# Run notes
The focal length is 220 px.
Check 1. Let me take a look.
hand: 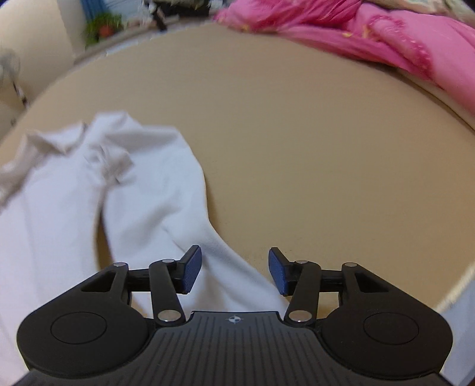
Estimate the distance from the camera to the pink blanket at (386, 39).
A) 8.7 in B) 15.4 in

B

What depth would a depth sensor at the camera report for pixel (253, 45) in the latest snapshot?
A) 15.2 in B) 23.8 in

B

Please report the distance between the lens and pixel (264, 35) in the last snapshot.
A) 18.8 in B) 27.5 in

B

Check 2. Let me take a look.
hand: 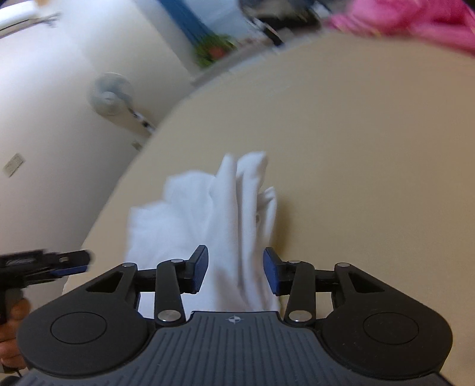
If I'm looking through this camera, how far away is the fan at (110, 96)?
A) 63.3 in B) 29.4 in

A

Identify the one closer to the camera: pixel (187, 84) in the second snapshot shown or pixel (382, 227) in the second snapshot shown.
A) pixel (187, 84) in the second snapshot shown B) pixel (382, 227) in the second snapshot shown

B

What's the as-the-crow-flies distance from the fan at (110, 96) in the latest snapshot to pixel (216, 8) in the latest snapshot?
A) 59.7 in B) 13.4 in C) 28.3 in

A

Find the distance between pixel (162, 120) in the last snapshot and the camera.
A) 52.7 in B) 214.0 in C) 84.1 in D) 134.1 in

C

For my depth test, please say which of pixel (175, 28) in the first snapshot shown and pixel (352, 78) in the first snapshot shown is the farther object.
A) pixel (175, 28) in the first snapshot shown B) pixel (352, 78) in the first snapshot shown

A

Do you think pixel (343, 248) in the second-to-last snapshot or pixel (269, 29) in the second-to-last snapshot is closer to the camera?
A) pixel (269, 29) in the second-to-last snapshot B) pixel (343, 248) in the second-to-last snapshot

B

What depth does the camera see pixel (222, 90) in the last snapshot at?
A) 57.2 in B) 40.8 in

B

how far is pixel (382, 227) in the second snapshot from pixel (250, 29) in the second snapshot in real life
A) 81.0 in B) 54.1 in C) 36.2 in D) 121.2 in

A

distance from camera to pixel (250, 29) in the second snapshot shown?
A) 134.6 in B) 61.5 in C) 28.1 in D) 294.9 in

B

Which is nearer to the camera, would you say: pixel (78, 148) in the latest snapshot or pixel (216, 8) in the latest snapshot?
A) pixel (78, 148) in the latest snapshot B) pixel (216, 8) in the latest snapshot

A

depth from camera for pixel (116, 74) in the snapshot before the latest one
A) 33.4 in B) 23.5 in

B

